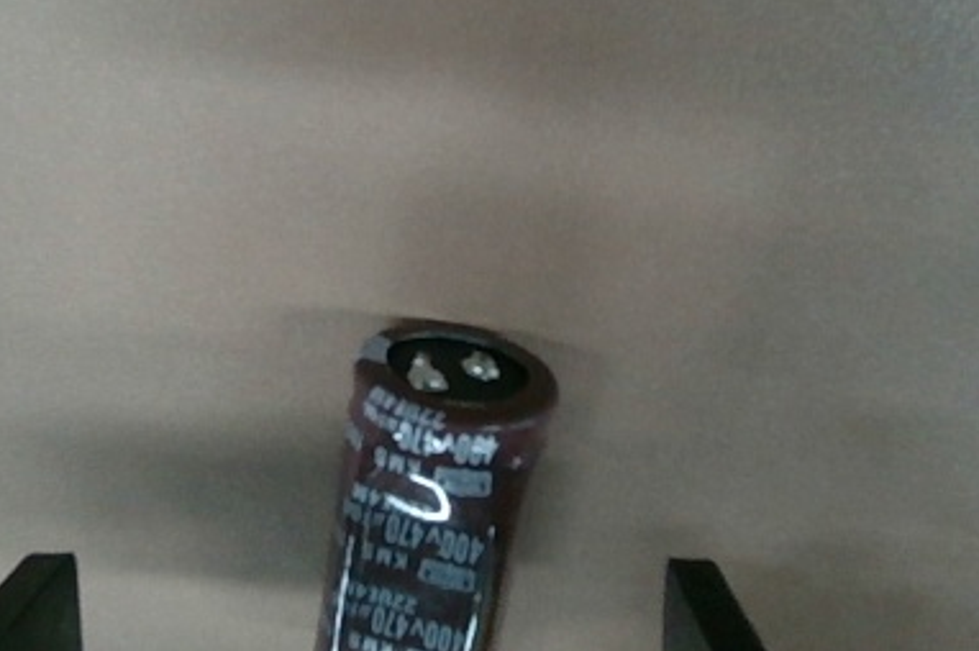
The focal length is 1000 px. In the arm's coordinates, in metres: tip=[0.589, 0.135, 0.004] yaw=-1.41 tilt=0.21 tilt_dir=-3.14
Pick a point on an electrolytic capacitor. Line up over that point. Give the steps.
Electrolytic capacitor: at (431, 572)
Spot straight below the gripper: (371, 611)
Offset right in the image ≈ 0.011 m
Offset up in the image ≈ 0.018 m
Image right, in the arm's axes = (cos(yaw), sin(yaw)) = (cos(-1.41), sin(-1.41)) = (0.160, -0.987)
Image up, in the arm's axes = (-sin(yaw), cos(yaw)) = (0.987, 0.160)
Move = offset right · image right + offset up · image up = 0.011 · (0.160, -0.987) + 0.018 · (0.987, 0.160) = (0.020, -0.008) m
New position = tip + move = (0.589, 0.135) + (0.020, -0.008) = (0.609, 0.127) m
Distance to move = √(0.020² + (-0.008)²) = 0.022 m
Lined up already (within 0.02 m)? 0.022 ≥ 0.02, so no
